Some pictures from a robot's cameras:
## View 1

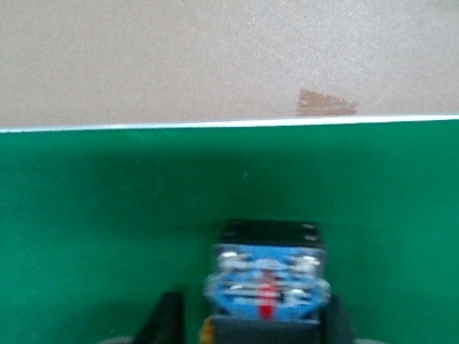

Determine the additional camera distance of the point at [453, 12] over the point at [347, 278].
About 1.8 inches.
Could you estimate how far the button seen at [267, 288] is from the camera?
About 5.3 inches.
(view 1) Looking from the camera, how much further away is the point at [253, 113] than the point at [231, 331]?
About 3.6 inches.
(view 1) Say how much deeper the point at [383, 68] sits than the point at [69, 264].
About 1.7 inches.
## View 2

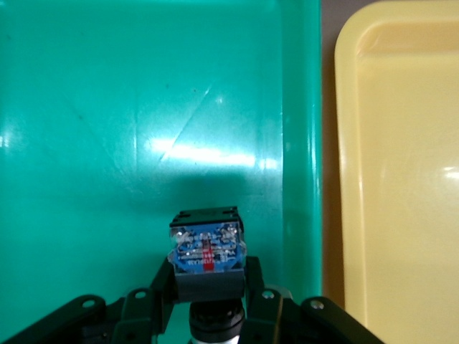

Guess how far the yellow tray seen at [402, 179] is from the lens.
About 8.2 inches.
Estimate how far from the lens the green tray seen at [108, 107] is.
About 7.8 inches.
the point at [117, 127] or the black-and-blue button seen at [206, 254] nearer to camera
The black-and-blue button seen at [206, 254].
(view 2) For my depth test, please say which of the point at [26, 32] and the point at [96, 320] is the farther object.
The point at [26, 32].
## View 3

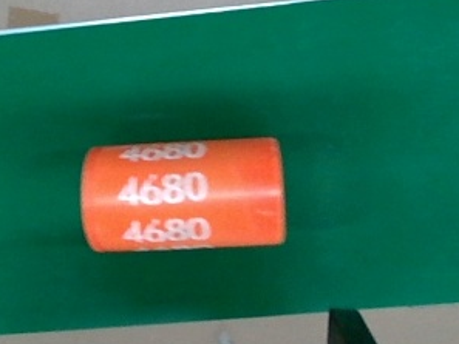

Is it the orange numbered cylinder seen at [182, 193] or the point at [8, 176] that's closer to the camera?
The orange numbered cylinder seen at [182, 193].
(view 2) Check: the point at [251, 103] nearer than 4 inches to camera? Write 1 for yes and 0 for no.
0
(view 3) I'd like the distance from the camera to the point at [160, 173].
About 7.5 inches.
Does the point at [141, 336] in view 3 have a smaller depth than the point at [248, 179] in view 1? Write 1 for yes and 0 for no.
0
